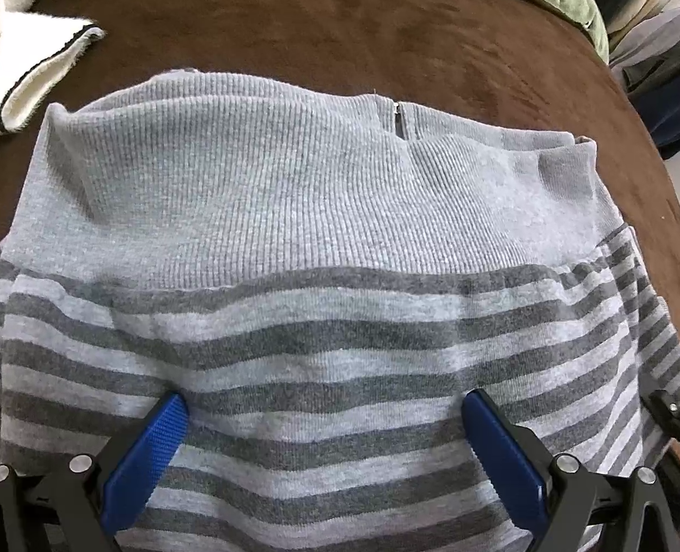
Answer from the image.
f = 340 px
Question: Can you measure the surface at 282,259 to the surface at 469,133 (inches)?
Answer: 4.5

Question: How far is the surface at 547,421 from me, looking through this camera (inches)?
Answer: 4.1

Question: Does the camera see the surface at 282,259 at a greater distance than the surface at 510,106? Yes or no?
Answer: no

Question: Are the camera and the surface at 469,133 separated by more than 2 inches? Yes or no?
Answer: yes

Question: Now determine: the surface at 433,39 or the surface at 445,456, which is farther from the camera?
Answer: surface at 433,39

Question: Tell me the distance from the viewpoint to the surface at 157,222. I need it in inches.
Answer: 4.0

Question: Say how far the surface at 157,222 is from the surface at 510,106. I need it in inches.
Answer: 10.2

